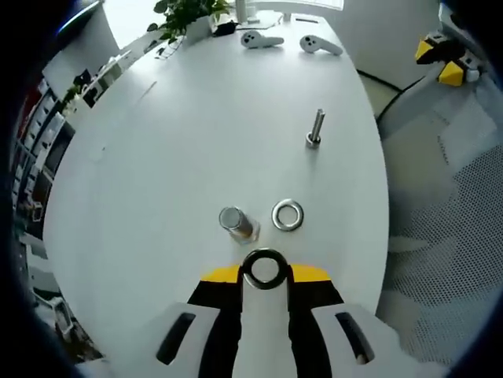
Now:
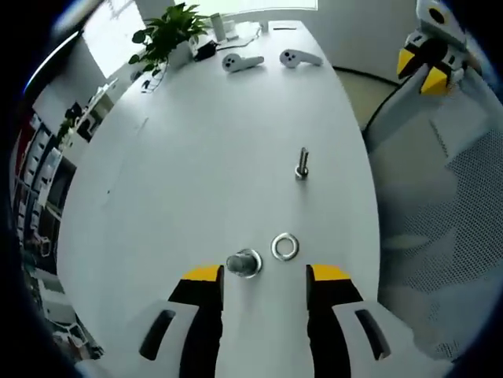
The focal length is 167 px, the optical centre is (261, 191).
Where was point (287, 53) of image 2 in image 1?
[307, 38]
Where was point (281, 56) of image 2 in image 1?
[302, 40]
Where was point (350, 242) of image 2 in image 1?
[358, 222]
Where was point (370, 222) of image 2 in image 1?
[379, 205]
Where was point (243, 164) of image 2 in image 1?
[251, 127]
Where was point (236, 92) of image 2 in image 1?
[252, 65]
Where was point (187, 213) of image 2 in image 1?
[183, 171]
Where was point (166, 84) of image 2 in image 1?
[180, 54]
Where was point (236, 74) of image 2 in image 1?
[254, 51]
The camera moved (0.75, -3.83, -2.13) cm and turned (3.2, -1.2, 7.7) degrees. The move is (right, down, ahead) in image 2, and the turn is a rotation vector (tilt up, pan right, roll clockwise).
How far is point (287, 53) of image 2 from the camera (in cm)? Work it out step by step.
In image 1: (307, 38)
Lens distortion: too large to triangulate
Depth: about 36.8 cm
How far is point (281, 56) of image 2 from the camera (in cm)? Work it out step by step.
In image 1: (302, 40)
Lens distortion: too large to triangulate
Depth: about 37.2 cm
